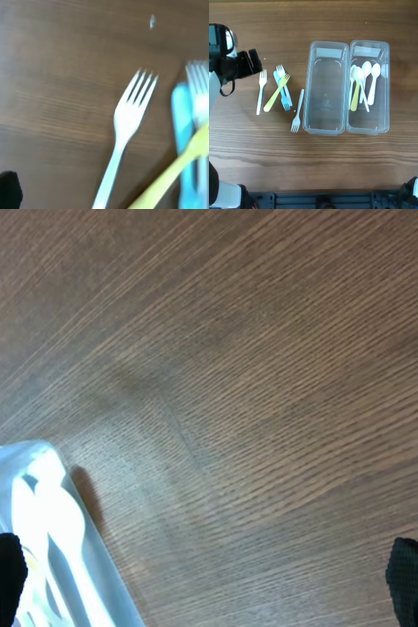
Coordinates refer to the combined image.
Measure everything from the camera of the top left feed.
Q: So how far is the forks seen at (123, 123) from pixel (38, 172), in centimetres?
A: 8.7 centimetres
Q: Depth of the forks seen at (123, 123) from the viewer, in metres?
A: 0.236 metres
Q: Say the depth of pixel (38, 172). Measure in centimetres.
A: 23.4 centimetres
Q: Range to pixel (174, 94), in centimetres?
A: 23.9 centimetres
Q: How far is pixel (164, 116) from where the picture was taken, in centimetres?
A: 24.3 centimetres
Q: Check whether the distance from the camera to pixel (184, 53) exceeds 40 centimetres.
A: No
